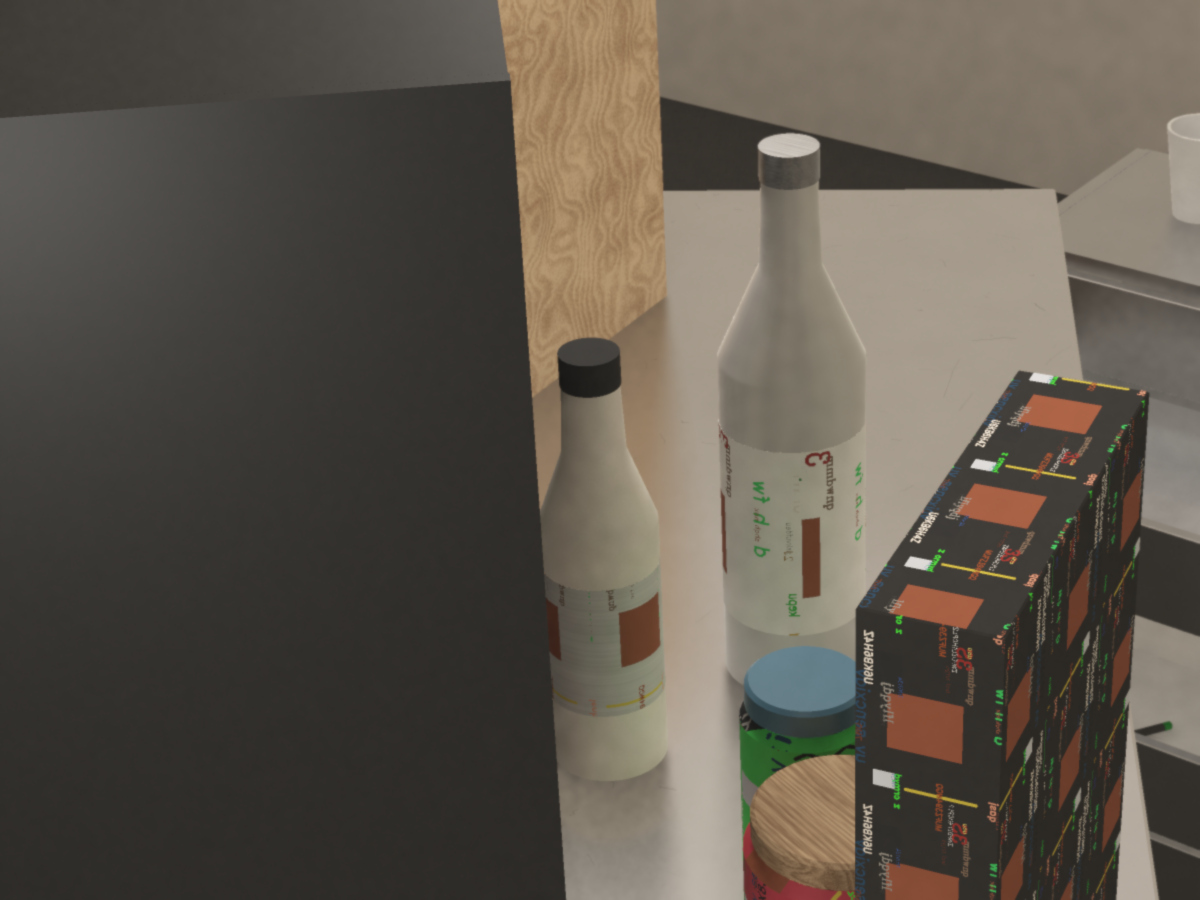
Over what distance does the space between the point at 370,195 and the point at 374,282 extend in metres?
0.032

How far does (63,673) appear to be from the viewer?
92.5 centimetres

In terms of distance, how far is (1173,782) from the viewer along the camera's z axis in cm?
233.2

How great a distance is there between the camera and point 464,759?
3.144 feet

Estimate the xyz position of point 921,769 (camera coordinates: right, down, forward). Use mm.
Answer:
(117, 116, 937)

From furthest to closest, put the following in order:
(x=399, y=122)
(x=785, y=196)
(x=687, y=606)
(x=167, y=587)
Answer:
(x=687, y=606)
(x=785, y=196)
(x=167, y=587)
(x=399, y=122)

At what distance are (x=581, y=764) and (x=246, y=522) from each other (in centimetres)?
44.7

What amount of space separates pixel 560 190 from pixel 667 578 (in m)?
0.302

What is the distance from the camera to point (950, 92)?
13.123ft

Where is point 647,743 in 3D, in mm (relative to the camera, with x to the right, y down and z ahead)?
(24, 150, 1310)

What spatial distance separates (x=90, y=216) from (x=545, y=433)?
809 millimetres

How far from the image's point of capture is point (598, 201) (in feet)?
5.556

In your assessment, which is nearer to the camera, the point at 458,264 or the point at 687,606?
the point at 458,264

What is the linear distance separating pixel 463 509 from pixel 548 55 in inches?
29.32

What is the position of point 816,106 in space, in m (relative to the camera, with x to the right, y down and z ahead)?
(0.352, -0.558, 4.176)

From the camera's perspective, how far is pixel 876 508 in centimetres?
153.6

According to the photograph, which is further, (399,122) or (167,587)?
(167,587)

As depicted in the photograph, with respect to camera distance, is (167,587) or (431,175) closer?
(431,175)

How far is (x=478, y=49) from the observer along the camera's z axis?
33.75 inches

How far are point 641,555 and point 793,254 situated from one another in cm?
16.6

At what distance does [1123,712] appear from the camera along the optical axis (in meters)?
1.113

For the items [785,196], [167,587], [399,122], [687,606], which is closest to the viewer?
[399,122]

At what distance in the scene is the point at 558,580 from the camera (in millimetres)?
1262
